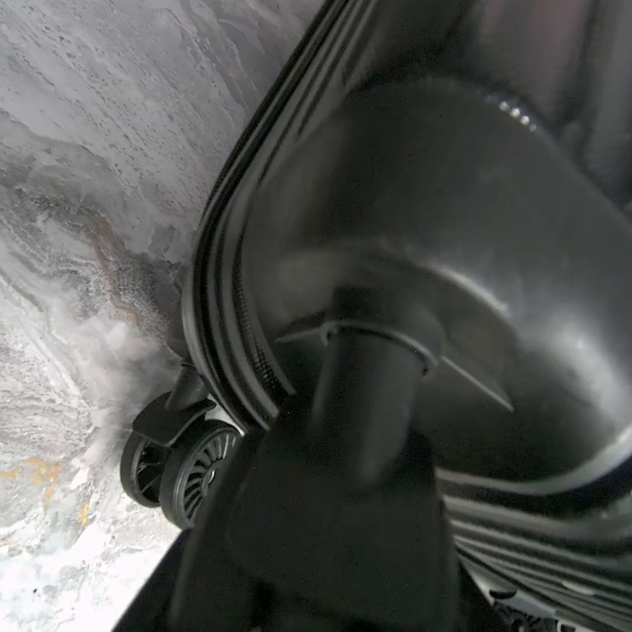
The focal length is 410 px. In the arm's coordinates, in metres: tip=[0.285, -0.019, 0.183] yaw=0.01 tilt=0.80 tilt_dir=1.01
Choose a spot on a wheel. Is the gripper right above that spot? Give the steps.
Wheel: pixel (206, 443)
Where the gripper would land: (190, 479)
Gap right in the picture ≈ 0.008 m
Gap up in the picture ≈ 0.017 m
Picture right, in the arm's axes = (cos(yaw), sin(yaw)) = (cos(0.01), sin(0.01)) = (1.000, 0.010)
Picture up, in the arm's axes = (-sin(yaw), cos(yaw)) = (-0.010, 1.000)
Move = gap right × picture right + gap up × picture up = 0.008 × (1.000, 0.010) + 0.017 × (-0.010, 1.000) = (0.008, 0.017) m
Target = tip + move = (0.285, -0.019) + (0.008, 0.017) = (0.293, -0.002) m
Length of the move = √(0.008² + 0.017²) = 0.019 m
Lined up (within 0.02 m)? 0.019 < 0.02, so yes
